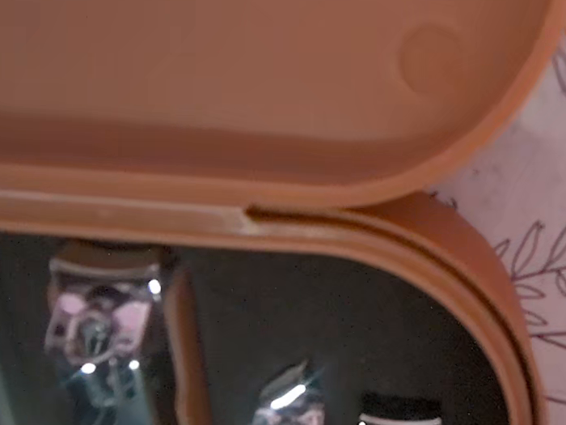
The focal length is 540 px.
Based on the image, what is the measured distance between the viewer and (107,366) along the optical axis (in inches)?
3.31

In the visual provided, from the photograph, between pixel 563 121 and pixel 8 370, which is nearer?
pixel 563 121

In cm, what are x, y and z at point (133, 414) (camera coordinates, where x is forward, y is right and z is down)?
(8.6, -2.0, 2.7)

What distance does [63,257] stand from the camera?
86mm

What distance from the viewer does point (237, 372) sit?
0.09 metres

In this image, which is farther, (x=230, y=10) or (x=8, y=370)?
(x=8, y=370)

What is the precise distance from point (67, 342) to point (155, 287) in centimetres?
1.4

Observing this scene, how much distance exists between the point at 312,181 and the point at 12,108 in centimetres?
4.3

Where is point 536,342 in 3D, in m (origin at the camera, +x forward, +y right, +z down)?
(0.080, 0.040, 0.019)

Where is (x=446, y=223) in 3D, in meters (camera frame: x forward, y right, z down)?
(0.073, 0.023, 0.001)

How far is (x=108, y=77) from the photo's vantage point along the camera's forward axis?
0.08 metres

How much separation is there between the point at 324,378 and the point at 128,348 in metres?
0.03

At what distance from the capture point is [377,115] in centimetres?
7.1

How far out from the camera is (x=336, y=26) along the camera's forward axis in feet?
0.23

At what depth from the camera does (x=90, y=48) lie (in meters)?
0.08

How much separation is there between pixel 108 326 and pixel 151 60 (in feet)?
0.11

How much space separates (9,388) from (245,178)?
5.5 centimetres

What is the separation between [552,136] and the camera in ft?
0.23

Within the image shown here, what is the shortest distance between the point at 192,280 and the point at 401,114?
3.8 centimetres

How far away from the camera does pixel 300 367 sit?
0.08 metres
